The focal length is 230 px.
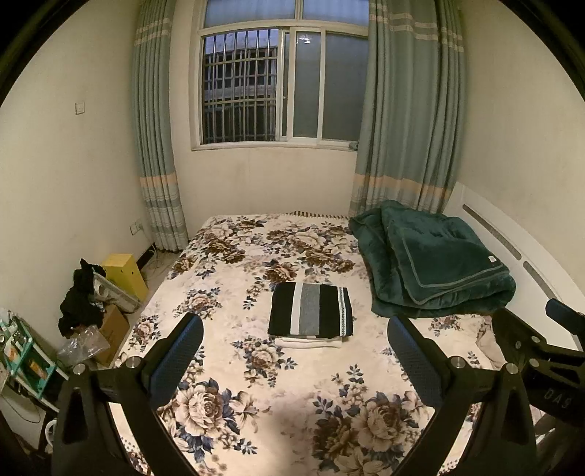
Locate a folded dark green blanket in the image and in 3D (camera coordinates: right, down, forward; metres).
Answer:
[435,262], at (0.610, 0.076, 0.865)

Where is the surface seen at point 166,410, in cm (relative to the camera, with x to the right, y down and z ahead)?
(-43.7, 54.6, 49.3)

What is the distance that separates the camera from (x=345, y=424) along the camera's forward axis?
0.53 metres

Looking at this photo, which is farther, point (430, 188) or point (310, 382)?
point (430, 188)

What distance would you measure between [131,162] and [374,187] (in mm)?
2124

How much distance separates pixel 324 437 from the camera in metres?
0.49

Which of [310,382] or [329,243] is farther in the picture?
[329,243]

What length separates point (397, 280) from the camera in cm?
88.5

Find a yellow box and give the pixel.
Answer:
[124,275]

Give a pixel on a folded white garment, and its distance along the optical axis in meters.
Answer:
[309, 342], 0.777 meters

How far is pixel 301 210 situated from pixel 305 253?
0.71m

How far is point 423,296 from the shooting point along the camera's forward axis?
80.4cm

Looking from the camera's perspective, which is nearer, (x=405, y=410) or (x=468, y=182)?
(x=405, y=410)

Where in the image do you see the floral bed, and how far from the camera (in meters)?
(256, 370), 0.688 meters

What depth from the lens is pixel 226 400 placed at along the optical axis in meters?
0.57

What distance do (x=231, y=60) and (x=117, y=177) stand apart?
1386mm

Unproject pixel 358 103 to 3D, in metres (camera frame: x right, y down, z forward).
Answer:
(0.498, -1.176, 1.539)

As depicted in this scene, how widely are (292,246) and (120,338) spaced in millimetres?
1387

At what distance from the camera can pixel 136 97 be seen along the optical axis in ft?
3.90

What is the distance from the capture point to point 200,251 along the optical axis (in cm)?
127.6

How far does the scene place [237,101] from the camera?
1620 mm
